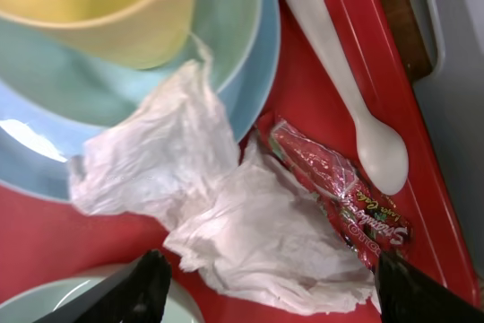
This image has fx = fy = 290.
1. If the robot grabbed at the view's centre and missed the white tissue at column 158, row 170, which way should the next attempt move, left or right?
a) right
b) left
b)
2. To keep clear of the red snack wrapper, which way should the gripper head, right or left, from the camera's view?
a) right
b) left
b)
3. If this photo were flipped top-to-bottom, on which side would the red snack wrapper appear, left or right?
a) left
b) right
b)
4. Coming at the white tissue from the side nearest the gripper: is that from the right or left in the image?
a) right
b) left
a)
